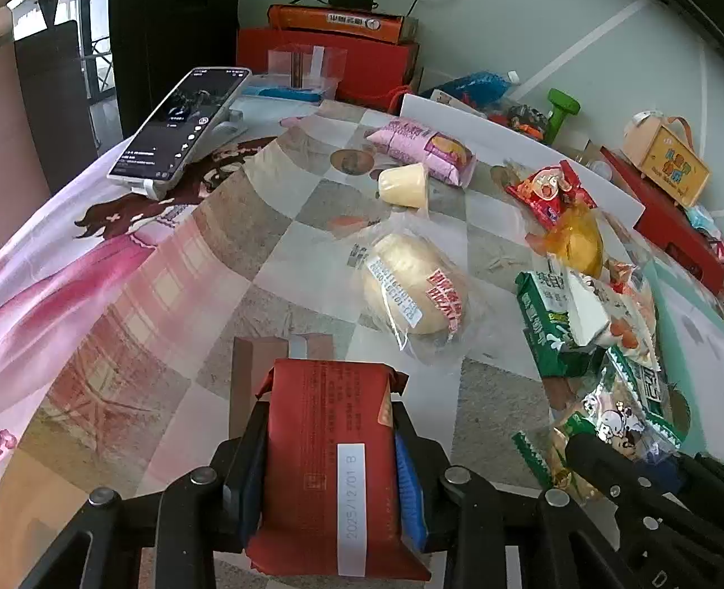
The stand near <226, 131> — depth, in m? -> 0.306 m
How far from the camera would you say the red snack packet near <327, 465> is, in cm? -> 8.8 cm
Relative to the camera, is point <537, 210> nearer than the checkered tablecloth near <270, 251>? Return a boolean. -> false
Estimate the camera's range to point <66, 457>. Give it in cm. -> 7.6 cm
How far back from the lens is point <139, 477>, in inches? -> 3.8 in
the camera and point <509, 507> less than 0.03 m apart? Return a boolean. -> false
